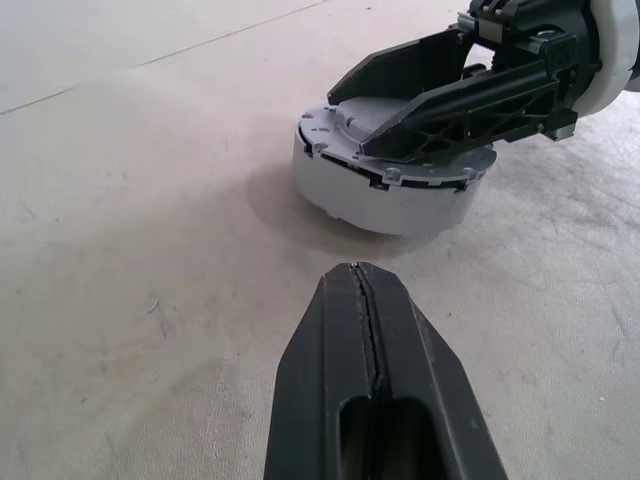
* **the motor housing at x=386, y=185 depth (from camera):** 14 cm.
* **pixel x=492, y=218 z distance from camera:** 19 cm.
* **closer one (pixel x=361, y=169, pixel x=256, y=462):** Pixel x=256, y=462.
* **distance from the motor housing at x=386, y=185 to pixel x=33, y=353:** 13 cm.
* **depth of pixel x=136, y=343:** 13 cm.
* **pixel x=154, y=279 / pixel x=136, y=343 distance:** 3 cm.
